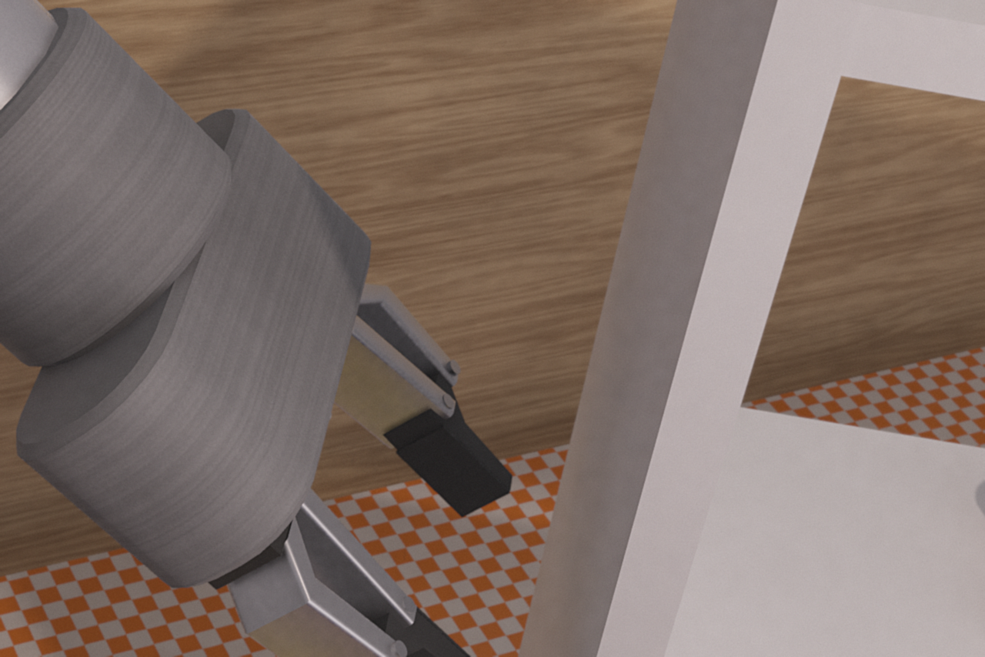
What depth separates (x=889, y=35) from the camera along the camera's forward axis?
0.378m

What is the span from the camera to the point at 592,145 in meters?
0.896

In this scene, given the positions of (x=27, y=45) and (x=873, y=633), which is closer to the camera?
(x=27, y=45)

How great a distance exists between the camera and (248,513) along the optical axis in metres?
0.472

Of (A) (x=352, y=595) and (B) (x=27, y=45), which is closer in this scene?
(B) (x=27, y=45)

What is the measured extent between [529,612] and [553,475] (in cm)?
26.3

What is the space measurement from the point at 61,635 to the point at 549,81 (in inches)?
11.85

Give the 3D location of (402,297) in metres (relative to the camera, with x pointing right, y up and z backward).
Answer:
(-0.039, 0.014, -0.898)

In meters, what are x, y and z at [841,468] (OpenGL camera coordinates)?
(0.104, -0.042, -0.613)

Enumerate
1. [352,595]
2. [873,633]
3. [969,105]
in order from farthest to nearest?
[969,105], [873,633], [352,595]

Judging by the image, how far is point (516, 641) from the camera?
857 millimetres

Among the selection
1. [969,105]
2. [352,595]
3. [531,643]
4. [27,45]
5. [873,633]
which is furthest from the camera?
[969,105]

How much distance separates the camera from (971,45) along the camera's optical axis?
37.9 cm

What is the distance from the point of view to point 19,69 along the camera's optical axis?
1.511 feet

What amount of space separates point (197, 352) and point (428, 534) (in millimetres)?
441

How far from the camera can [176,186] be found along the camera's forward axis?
18.75 inches

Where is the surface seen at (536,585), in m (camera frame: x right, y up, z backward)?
(0.014, -0.084, -0.675)

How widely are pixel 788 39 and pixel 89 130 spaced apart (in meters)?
0.167

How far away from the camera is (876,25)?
0.377 metres

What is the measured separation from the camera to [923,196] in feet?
3.379

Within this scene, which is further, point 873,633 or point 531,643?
point 531,643

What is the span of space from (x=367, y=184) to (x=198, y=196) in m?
0.368

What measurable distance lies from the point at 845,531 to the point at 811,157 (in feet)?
0.721
